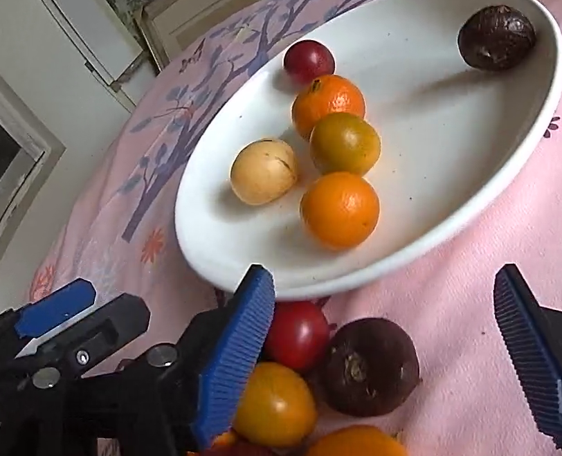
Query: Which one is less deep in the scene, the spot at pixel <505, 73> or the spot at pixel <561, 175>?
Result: spot at pixel <561, 175>
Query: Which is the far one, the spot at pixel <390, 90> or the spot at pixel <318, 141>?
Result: spot at pixel <390, 90>
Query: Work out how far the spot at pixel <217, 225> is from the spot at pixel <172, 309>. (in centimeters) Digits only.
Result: 6.9
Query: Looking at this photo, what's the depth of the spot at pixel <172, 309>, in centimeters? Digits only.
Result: 28.0
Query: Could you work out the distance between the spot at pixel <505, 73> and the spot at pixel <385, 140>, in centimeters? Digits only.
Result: 8.0
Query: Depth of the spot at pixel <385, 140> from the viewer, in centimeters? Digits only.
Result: 23.6
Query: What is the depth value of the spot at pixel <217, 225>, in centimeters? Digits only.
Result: 26.4
